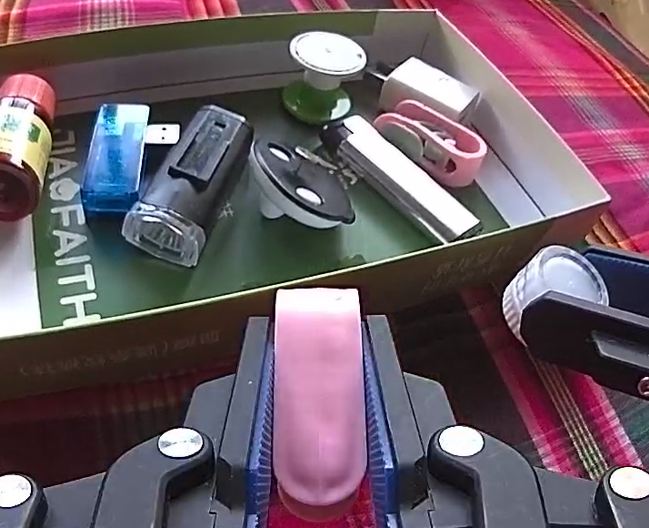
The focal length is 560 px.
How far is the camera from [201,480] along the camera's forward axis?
8.0 centimetres

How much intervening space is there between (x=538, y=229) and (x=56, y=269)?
0.17 metres

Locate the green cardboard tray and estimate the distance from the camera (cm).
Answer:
[223,340], 16.5 cm

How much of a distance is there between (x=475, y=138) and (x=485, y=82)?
0.04 metres

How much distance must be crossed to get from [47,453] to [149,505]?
99 millimetres

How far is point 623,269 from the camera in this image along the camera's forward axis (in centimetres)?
15.1

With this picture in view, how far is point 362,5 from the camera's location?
0.35m

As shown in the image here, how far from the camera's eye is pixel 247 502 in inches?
3.03

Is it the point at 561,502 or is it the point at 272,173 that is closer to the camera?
the point at 561,502

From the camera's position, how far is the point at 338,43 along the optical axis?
24.3 cm

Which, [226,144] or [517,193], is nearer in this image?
[226,144]

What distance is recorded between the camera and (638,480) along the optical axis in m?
0.07

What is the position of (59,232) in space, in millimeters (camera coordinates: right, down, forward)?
(-98, -9, 191)

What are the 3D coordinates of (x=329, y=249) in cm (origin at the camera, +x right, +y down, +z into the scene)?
(0.2, -0.5, 21.1)

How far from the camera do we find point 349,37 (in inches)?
10.70

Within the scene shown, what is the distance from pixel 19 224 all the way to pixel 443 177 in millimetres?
178

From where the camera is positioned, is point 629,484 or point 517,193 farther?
point 517,193

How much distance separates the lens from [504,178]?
25.6 centimetres
